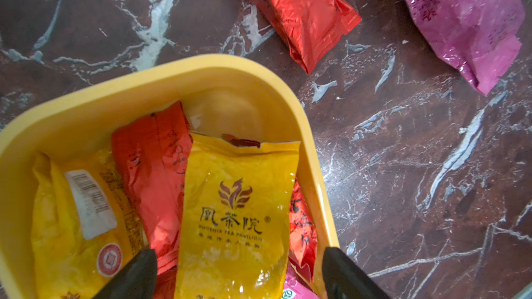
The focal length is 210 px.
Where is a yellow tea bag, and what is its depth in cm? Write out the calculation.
Pixel: (238, 180)
Endpoints: (181, 228), (289, 238)
Size in the image = √((289 - 181)² + (238 - 228)²) = 108 px
True size ≈ 5.1 cm
Depth = focal length × true size / size in the image = 210 × 5.1 / 108 = 9.9 cm
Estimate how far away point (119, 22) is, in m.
0.15
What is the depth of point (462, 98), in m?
0.20
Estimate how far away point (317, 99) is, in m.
0.18
